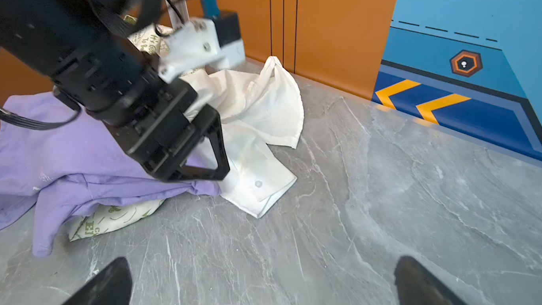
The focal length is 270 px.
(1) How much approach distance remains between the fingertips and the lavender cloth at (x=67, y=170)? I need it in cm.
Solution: 20.8 centimetres
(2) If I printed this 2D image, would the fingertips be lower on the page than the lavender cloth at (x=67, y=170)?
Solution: yes
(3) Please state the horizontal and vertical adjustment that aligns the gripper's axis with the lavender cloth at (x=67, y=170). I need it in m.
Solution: left: 0.240 metres; down: 0.117 metres
